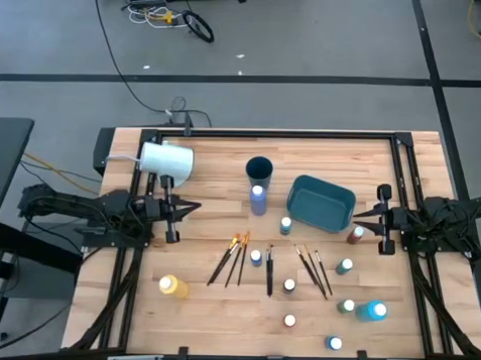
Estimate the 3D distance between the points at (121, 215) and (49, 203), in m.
0.221
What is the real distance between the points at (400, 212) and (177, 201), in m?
0.567
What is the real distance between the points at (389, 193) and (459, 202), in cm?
19.2
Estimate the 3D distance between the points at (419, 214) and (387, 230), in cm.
9.0
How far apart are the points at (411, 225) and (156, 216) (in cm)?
65.1
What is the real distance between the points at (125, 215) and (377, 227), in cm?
64.5
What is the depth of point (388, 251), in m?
0.819
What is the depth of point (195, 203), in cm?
85.1
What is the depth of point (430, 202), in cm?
78.0
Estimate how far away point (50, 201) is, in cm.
84.7
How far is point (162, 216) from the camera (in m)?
0.832
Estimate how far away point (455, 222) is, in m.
0.845
